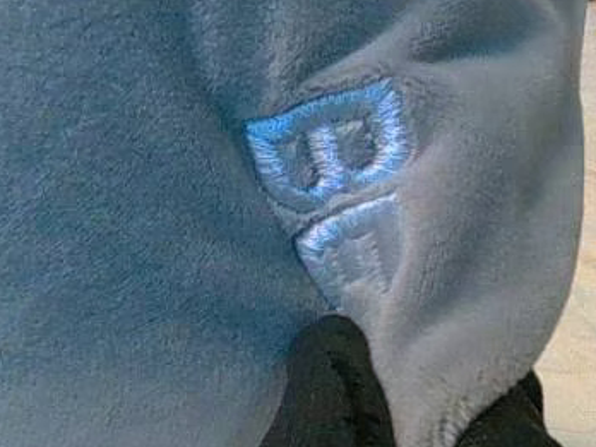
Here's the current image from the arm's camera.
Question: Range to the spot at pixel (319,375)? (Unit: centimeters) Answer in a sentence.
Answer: Relative to the camera, the spot at pixel (319,375) sits at a depth of 8.1 centimetres.

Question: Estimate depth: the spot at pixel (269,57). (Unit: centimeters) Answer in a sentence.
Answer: The z-distance from the camera to the spot at pixel (269,57) is 9.1 centimetres.

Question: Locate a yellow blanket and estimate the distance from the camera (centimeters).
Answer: I can't see the yellow blanket here.

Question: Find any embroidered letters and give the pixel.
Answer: (329,160)

